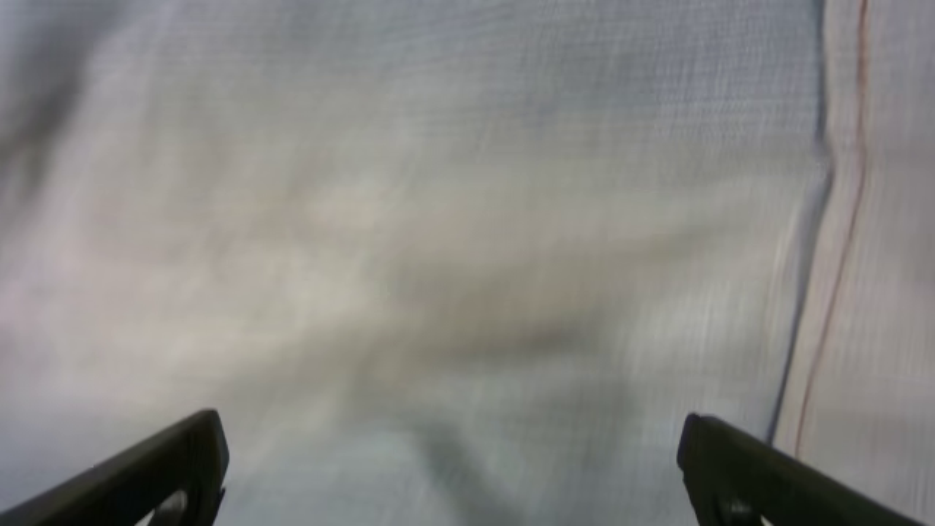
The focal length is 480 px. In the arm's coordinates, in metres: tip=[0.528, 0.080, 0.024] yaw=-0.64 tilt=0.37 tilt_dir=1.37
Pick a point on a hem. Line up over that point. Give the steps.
Hem: pixel (862, 263)
Going straight down, the gripper lands at: (483, 379)
Error right in the picture ≈ 0.088 m
Error up in the picture ≈ 0.033 m
Picture right, in the arm's axes = (cos(yaw), sin(yaw)) = (cos(-0.64), sin(-0.64)) = (0.802, -0.597)
Picture up, in the arm's axes = (-sin(yaw), cos(yaw)) = (0.597, 0.802)
Move = error right × picture right + error up × picture up = 0.088 × (0.802, -0.597) + 0.033 × (0.597, 0.802) = (0.090, -0.026) m
Goal = tip + move = (0.528, 0.080) + (0.090, -0.026) = (0.618, 0.054) m
Length of the move = √(0.090² + (-0.026)²) = 0.094 m
Already lined up (within 0.02 m)? 0.094 ≥ 0.02, so no
